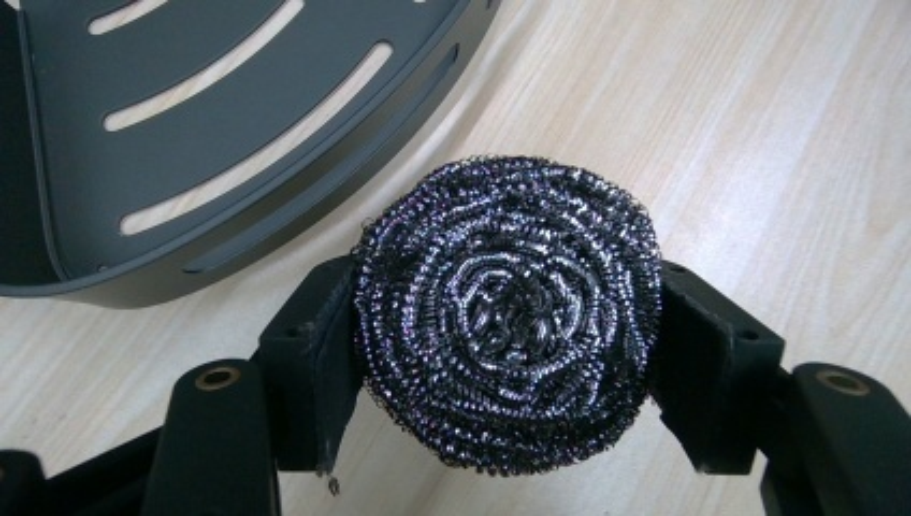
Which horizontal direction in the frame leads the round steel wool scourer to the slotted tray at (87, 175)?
left
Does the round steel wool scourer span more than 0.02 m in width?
yes
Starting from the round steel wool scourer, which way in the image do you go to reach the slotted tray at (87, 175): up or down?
up
